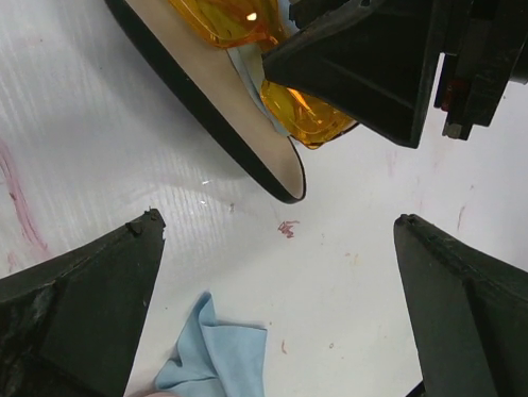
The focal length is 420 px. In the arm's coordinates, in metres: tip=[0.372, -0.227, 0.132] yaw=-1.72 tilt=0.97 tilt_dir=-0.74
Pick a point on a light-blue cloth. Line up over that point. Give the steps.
Light-blue cloth: at (214, 373)
Where the gripper would land: (162, 186)
Error right in the picture ≈ 0.028 m
Error up in the picture ≈ -0.124 m
Picture right, in the arm's axes = (cos(yaw), sin(yaw)) = (cos(-1.72), sin(-1.72)) = (-0.149, -0.989)
Picture up, in the arm's axes = (-sin(yaw), cos(yaw)) = (0.989, -0.149)
Move = error right * picture right + error up * picture up = 0.028 * (-0.149, -0.989) + (-0.124) * (0.989, -0.149) = (-0.127, -0.009) m
Target = tip + move = (0.372, -0.227) + (-0.127, -0.009) = (0.245, -0.236) m
Distance to move = sqrt((-0.127)^2 + (-0.009)^2) = 0.127 m
Already lined up (within 0.02 m)? 0.127 >= 0.02, so no
